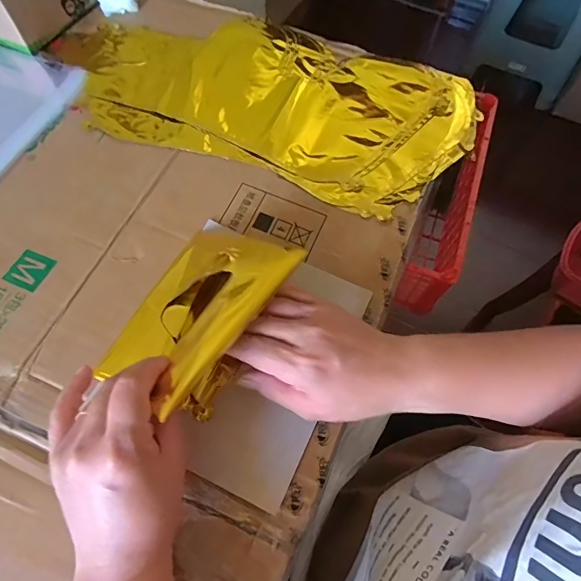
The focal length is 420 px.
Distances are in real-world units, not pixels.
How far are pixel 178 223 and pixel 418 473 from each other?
12.49 inches

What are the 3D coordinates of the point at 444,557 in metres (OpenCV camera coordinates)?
(0.106, 0.184, 0.286)

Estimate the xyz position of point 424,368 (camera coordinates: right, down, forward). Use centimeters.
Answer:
(9.5, 5.5, 29.5)

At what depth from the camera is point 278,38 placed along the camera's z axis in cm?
51.3

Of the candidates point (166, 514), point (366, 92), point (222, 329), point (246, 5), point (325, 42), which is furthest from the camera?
point (246, 5)

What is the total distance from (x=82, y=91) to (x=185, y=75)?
112mm

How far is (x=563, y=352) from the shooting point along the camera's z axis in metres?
0.31

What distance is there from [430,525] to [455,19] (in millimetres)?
2027

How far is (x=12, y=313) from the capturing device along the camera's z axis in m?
0.35

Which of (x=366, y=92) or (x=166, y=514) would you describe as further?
(x=366, y=92)

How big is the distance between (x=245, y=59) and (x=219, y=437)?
41.4cm

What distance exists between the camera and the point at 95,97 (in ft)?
1.50

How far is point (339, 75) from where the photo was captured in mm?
481

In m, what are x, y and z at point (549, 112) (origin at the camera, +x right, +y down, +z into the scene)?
(1.024, -0.704, 1.658)

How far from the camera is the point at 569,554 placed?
195 millimetres

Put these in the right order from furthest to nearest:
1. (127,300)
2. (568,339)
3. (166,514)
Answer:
1. (127,300)
2. (568,339)
3. (166,514)

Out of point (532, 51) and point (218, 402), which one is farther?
point (532, 51)

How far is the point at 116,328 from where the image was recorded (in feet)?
1.14

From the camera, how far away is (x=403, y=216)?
0.41m

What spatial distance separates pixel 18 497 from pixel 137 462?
0.446 ft

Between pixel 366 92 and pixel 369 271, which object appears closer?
pixel 369 271

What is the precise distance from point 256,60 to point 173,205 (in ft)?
0.73

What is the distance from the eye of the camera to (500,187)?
69.87 inches
